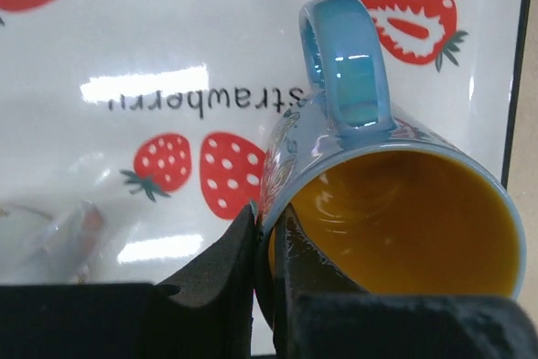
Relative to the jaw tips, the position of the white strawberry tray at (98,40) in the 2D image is higher.
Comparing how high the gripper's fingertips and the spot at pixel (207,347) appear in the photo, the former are higher.
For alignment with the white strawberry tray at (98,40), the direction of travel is left.
